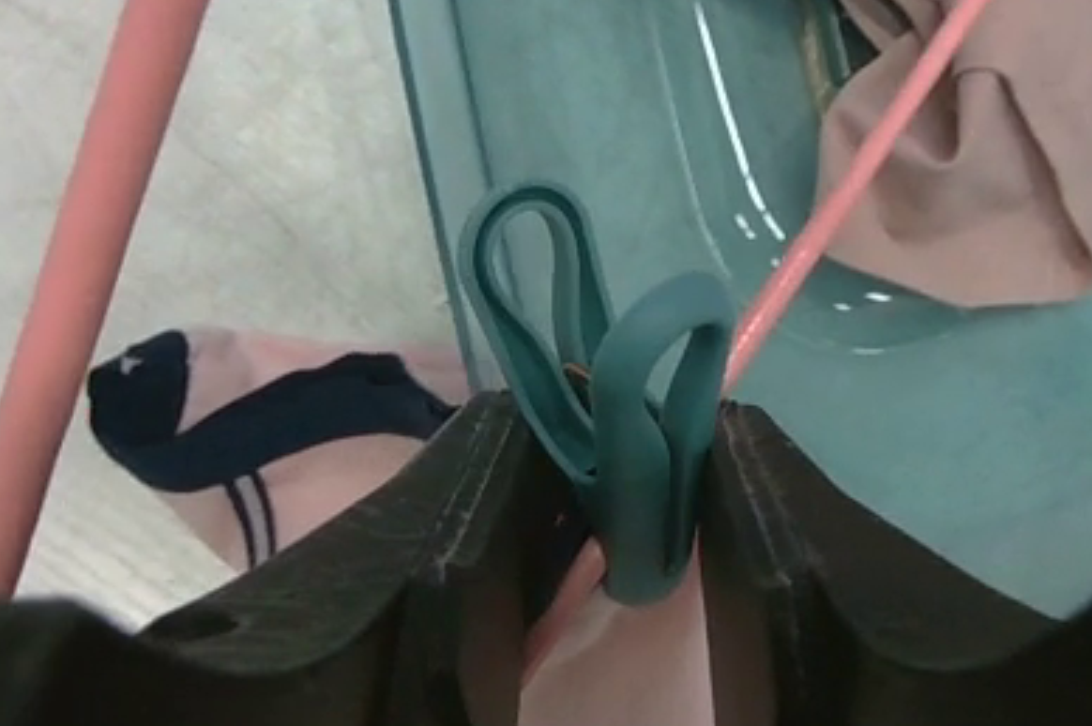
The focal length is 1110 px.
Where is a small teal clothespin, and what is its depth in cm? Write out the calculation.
Position in the image: (629, 448)
Edge pixels: (528, 419), (733, 319)
Size in the image = sqrt((733 - 528)^2 + (419 - 319)^2) = 228 px
True size ≈ 2.7 cm
Distance = focal length * true size / size in the image = 1110 * 2.7 / 228 = 13.1 cm
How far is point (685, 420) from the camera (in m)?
0.128
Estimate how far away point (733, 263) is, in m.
0.304
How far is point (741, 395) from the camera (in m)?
0.299
